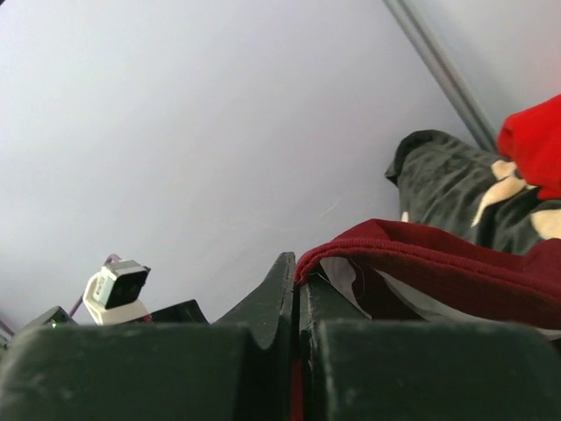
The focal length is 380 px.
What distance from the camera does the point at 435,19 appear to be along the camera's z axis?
0.582m

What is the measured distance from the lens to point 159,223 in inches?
30.09

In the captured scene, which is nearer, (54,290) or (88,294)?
(88,294)

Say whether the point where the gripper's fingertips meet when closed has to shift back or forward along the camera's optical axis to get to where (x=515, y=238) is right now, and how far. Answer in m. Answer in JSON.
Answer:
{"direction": "forward", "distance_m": 0.193}

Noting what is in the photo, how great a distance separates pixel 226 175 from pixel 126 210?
0.693 feet

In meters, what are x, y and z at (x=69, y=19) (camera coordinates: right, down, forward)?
(-0.357, -0.324, 0.664)

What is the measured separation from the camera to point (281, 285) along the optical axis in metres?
0.105

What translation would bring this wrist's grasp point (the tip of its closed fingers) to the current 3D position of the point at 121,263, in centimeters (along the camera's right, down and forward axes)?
(-16.7, 3.4, 24.5)

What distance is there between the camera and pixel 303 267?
0.117 metres

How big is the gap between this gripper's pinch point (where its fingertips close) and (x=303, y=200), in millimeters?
592

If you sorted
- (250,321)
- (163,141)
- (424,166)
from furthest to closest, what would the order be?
1. (163,141)
2. (424,166)
3. (250,321)

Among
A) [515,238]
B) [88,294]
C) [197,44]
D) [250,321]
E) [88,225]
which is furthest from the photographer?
[88,225]

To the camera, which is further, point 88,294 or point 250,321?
point 88,294

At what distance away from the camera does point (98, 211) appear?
2.504 ft

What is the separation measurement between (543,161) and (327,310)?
0.314 m

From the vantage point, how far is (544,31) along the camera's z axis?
381 millimetres

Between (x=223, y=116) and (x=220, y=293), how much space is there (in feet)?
1.186

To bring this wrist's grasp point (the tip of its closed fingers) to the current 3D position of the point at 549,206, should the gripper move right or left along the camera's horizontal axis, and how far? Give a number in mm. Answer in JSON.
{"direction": "right", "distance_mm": 237}

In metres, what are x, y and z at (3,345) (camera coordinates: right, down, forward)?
(-0.590, 0.288, 0.838)

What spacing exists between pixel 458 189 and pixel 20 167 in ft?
2.534

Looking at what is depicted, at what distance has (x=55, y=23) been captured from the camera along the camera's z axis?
66.7cm

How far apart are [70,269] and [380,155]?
66.8 cm

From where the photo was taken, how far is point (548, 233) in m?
0.303

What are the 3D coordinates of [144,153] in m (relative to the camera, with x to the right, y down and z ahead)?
(-0.253, -0.106, 0.726)

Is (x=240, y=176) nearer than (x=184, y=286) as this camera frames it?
Yes

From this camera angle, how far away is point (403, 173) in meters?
0.648

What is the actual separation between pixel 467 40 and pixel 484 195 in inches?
9.83
